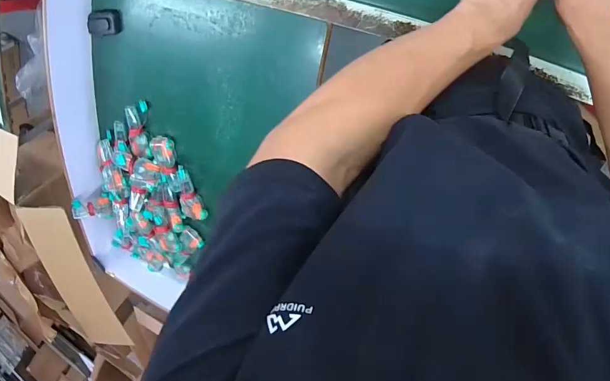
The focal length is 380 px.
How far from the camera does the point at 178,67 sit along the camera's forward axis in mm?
689

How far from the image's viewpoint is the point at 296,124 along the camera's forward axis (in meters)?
0.297

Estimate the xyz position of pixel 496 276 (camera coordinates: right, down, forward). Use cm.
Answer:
(9.4, 4.8, 17.5)

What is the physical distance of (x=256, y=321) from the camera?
191 mm

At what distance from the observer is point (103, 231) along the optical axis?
3.379ft

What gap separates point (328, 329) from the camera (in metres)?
0.174

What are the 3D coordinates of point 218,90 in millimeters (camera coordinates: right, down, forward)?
(-166, -175, 687)

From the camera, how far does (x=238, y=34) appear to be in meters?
0.603

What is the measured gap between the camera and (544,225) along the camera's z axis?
0.635 feet

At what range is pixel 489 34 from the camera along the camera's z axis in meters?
0.315

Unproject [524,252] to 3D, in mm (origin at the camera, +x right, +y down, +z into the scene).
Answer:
(115, 38, 182)

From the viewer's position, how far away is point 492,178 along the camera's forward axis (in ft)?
0.757
